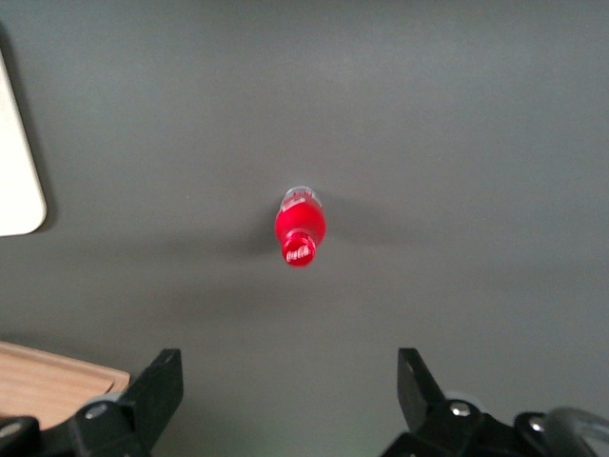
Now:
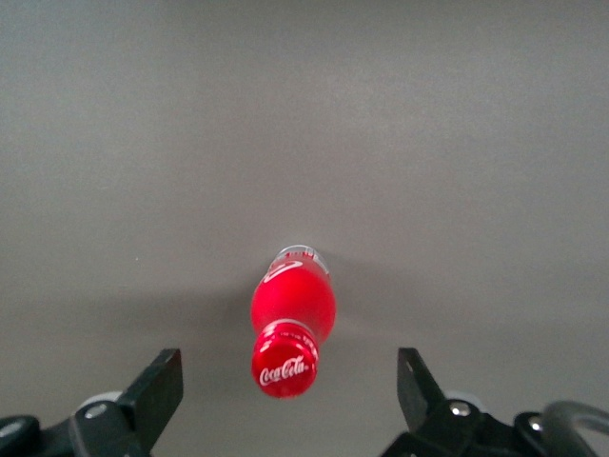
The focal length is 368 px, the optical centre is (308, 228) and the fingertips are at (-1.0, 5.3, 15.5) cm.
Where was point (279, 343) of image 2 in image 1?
[295, 240]
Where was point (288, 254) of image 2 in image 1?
[295, 193]
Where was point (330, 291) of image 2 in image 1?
[323, 217]
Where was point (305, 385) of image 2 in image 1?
[309, 260]
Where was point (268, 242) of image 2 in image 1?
[279, 185]
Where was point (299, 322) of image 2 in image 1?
[305, 230]
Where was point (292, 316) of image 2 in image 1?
[301, 228]
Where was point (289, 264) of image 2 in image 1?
[297, 199]
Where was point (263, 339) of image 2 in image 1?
[287, 239]
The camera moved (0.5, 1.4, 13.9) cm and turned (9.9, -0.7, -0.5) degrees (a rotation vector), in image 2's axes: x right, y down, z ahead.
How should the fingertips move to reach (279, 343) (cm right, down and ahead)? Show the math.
In image 1: (295, 240)
Lens distortion: small
With the camera's turn undone = (295, 240) rotated by (-9.9, 0.7, 0.5) degrees = (299, 305)
Disparity in y = 305 − 343 = -38 px
Pixels from centre = 305 − 228 = 77 px
Depth = (focal length × move down − pixels from centre × move ahead) / disparity = (368 × 1.4 − 77 × 13.9) / (-38) = (515.2 − 1070.3) / (-38) = -555.1 / (-38) = 14.6 cm
Right of the camera = (x − centre x) × depth / focal length = (279 − 308) × 14.6 / 368 = -1.2 cm
Down from the camera = (y − centre y) × depth / focal length = (343 − 228) × 14.6 / 368 = 4.6 cm
From the fingertips = (right, down, depth) − fingertips = (-1.2, 4.6, 14.6) − (-1.0, 5.3, 15.5) = (-0.2, -0.7, -0.9) cm
Between the fingers? yes
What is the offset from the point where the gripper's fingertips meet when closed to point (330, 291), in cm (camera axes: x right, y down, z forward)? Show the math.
In image 1: (323, 217)
Lens distortion: small
With the camera's turn undone = (323, 217) rotated by (-9.9, 0.7, 0.5) degrees = (328, 281)
Disparity in y = 281 − 291 = -10 px
Pixels from centre = 281 − 228 = 53 px
Depth = (focal length × move down − pixels from centre × move ahead) / disparity = (368 × 1.4 − 53 × 13.9) / (-10) = (515.2 − 736.7) / (-10) = -221.5 / (-10) = 22.1 cm
Right of the camera = (x − centre x) × depth / focal length = (330 − 308) × 22.1 / 368 = 1.3 cm
Down from the camera = (y − centre y) × depth / focal length = (291 − 228) × 22.1 / 368 = 3.8 cm
From the fingertips = (right, down, depth) − fingertips = (1.3, 3.8, 22.1) − (-1.0, 5.3, 15.5) = (2.3, -1.5, 6.6) cm
Between the fingers? no
